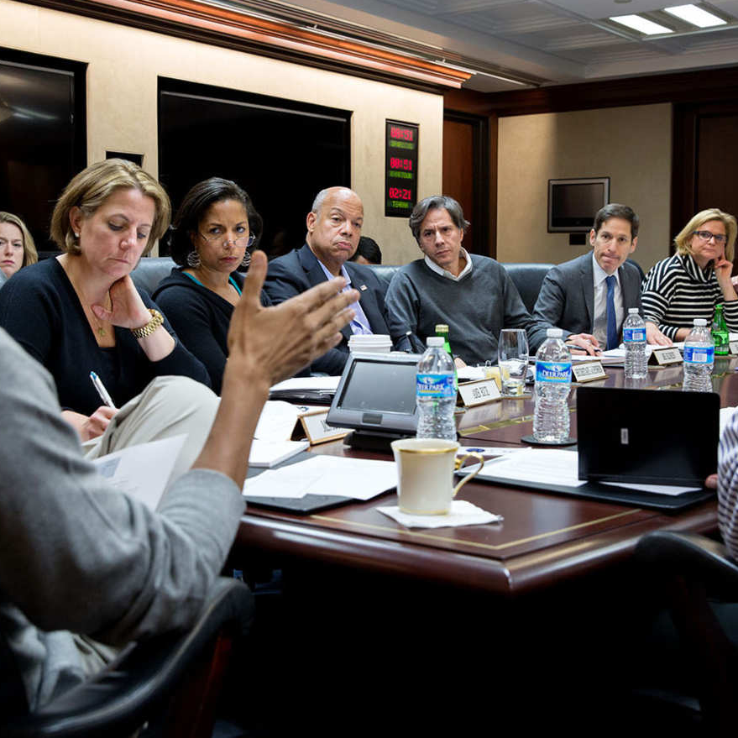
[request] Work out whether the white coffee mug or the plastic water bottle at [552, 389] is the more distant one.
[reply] plastic water bottle
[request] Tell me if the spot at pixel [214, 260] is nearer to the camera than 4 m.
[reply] Yes
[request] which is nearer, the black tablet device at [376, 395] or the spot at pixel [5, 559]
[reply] spot at pixel [5, 559]
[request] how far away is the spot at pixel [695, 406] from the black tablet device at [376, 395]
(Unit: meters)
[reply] 0.60
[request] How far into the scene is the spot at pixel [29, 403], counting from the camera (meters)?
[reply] 1.46
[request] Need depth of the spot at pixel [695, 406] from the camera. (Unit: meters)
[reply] 2.03
